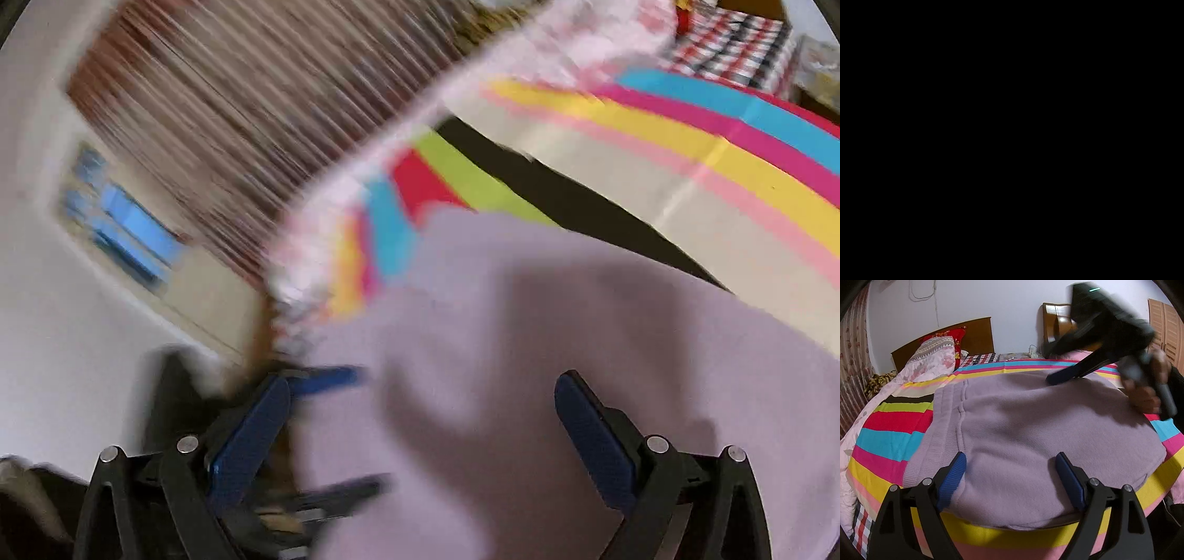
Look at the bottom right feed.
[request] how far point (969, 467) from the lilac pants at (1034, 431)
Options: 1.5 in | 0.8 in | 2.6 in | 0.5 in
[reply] 2.6 in
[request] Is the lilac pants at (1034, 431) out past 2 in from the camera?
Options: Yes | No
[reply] Yes
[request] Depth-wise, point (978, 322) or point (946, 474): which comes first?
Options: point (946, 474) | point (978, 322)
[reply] point (946, 474)
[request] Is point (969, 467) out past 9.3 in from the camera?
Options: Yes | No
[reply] No
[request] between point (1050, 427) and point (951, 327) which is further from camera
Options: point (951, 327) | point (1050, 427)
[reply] point (951, 327)
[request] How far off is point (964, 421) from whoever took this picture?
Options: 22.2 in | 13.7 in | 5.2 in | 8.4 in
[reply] 5.2 in
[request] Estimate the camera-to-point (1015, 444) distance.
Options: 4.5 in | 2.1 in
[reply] 4.5 in
